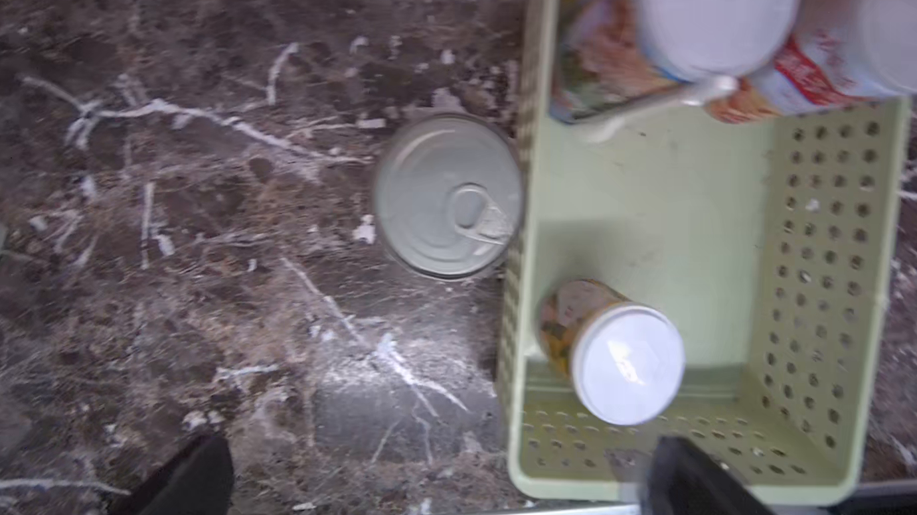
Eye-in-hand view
For the TCP to aim directly at the white-lidded can at pixel (895,32), the required in-plane correction is 8.0in to the right and 2.5in up.
From the end effector fingertips to the basket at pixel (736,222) it is 12.7in.
The white-lidded can at pixel (895,32) sits 7.9in from the camera.
